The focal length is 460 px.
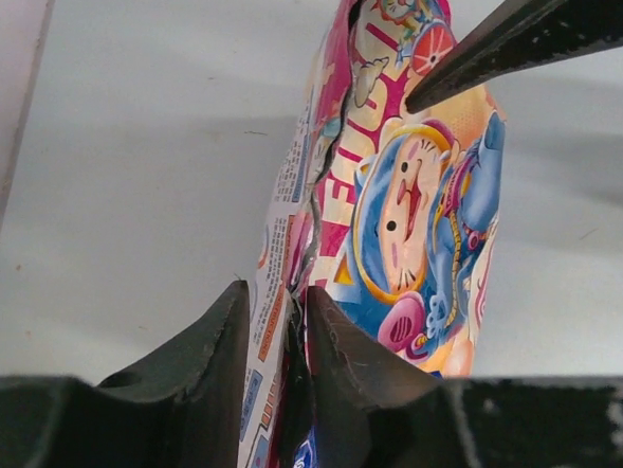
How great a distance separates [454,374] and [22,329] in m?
0.502

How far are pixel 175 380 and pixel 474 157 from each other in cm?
20.9

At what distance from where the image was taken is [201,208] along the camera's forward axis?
474mm

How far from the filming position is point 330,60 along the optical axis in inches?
5.99

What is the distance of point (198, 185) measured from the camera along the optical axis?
478 millimetres

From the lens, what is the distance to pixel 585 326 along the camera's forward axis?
37.8 centimetres

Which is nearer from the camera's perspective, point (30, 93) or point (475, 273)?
point (475, 273)

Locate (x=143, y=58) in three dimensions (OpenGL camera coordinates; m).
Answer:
(-0.194, 0.202, -0.512)

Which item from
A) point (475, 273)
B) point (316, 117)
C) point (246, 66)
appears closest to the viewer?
point (316, 117)

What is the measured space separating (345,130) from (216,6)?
1.329 ft

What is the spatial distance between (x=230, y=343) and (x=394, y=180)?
4.85 inches

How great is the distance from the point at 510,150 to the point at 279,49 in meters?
0.244

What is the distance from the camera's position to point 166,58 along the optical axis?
0.503 meters

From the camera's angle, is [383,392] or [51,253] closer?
[383,392]

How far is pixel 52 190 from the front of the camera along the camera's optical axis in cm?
53.1

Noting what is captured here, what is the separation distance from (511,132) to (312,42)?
208mm

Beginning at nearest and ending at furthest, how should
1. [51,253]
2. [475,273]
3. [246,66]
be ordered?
[475,273]
[246,66]
[51,253]

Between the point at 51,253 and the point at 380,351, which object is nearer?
the point at 380,351

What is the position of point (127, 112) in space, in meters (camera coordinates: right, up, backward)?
(-0.212, 0.140, -0.511)

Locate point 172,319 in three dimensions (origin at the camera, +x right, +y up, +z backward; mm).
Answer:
(-147, -90, -472)

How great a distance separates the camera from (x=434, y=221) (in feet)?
0.794

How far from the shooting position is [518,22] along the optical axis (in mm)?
96

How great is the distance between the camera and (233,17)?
1.592ft
